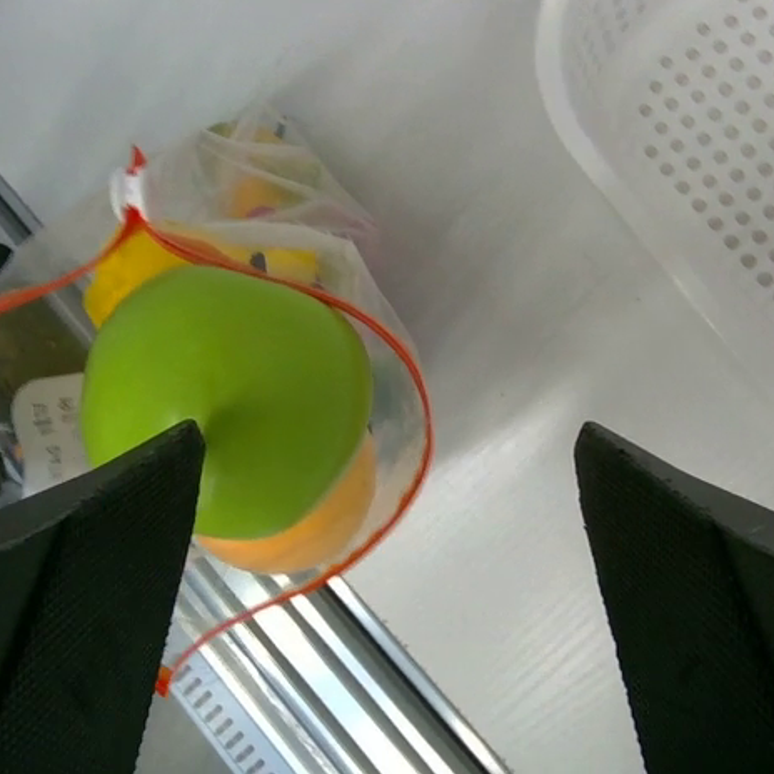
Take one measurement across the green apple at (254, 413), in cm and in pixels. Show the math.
Actual size ~ 7.9 cm
Opposite edges: (109, 317), (341, 471)
Size in the image = sqrt((341 - 109)**2 + (471 - 317)**2) = 278 px
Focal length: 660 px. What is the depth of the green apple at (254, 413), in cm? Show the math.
Depth = focal length * actual size / size in the image = 660 * 7.9 / 278 = 18.8 cm
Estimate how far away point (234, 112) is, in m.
0.41
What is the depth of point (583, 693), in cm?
35.5
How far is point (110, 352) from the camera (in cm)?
18.0
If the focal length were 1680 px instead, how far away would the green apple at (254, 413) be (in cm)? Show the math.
Depth = focal length * actual size / size in the image = 1680 * 7.9 / 278 = 47.7 cm
